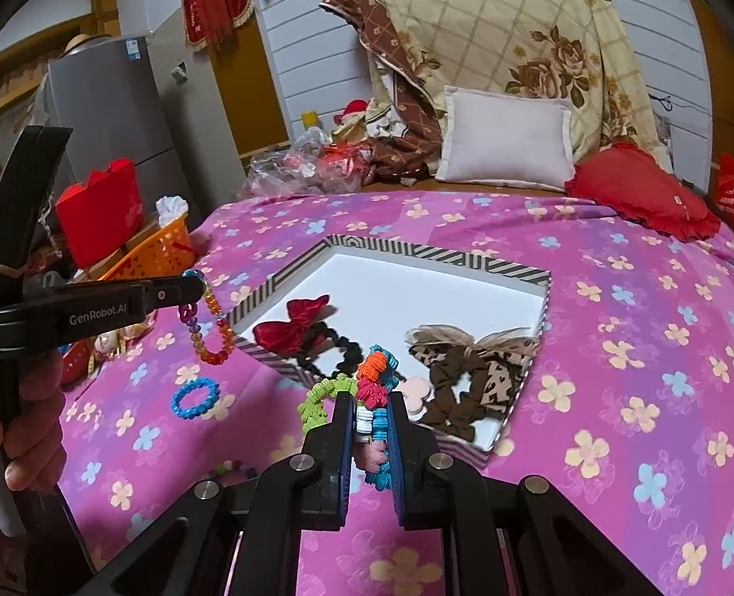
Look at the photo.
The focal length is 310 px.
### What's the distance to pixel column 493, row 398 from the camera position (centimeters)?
19.9 cm.

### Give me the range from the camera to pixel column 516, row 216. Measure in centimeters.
46.6 cm.

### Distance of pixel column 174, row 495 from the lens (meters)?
0.204 m.

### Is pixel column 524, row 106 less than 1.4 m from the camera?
Yes.

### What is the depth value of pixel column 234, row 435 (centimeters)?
25.6 cm.

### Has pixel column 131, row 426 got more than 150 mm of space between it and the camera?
Yes.

